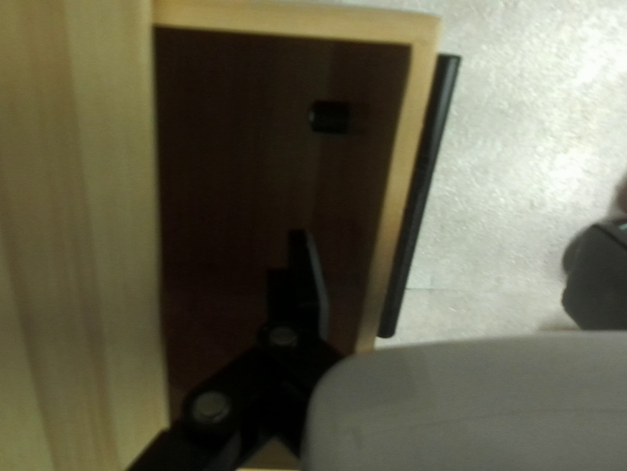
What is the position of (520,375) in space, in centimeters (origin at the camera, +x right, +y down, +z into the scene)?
(3.3, 2.3, 7.9)

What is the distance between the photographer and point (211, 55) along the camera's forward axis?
0.23 metres

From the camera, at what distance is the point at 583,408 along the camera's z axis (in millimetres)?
73

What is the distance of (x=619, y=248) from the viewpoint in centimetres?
13.8

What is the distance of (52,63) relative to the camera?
3.52 inches

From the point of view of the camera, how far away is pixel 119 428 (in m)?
0.14

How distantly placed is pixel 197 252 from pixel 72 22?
189 mm

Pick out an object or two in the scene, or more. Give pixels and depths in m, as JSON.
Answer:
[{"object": "drawer", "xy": [292, 22], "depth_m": 0.106}]

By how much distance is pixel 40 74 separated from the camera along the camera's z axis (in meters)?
0.09

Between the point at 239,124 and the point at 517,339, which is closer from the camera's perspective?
the point at 517,339

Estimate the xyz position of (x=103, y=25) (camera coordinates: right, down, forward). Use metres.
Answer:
(-0.041, -0.041, 0.088)

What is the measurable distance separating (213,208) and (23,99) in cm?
16.7

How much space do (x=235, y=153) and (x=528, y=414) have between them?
20.2cm

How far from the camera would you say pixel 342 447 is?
70 millimetres

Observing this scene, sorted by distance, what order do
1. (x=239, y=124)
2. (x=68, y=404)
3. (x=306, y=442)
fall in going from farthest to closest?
(x=239, y=124) > (x=68, y=404) > (x=306, y=442)

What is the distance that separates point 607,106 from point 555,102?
0.095ft

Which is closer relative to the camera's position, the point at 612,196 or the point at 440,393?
the point at 440,393

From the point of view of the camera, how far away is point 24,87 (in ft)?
0.30
